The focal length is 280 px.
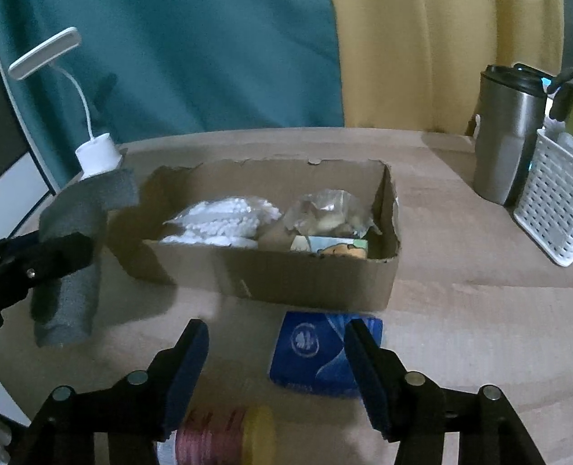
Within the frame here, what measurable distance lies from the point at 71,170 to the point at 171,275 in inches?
22.24

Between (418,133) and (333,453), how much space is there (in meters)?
0.493

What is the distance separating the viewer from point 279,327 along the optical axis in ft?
0.691

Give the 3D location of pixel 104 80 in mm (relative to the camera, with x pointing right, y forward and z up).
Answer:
(-399, 455, 350)

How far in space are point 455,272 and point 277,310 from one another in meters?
0.166

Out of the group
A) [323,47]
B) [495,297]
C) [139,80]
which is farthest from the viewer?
[139,80]

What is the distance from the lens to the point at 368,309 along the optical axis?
20.2 cm

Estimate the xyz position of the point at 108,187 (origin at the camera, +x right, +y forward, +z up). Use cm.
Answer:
(-11.4, 15.2, 3.1)

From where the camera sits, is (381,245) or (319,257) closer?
(319,257)

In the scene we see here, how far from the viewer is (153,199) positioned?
0.972 ft

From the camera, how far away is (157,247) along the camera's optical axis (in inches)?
8.01

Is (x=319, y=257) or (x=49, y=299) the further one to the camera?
(x=319, y=257)

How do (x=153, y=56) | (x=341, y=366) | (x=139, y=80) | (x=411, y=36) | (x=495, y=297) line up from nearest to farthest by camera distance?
(x=341, y=366) → (x=495, y=297) → (x=411, y=36) → (x=153, y=56) → (x=139, y=80)

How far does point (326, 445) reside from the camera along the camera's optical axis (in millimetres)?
138

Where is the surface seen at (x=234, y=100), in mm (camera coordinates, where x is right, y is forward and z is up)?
(-99, 493, 258)

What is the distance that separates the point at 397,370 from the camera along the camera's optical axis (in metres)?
0.076

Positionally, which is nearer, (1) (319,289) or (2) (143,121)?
(1) (319,289)

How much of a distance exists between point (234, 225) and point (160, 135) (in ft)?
1.600

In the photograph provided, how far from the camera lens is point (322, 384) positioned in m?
0.158

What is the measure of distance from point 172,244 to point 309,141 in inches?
13.18

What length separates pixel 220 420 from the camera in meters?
0.108

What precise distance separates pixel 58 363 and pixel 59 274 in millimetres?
188

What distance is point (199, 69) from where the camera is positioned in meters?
0.446
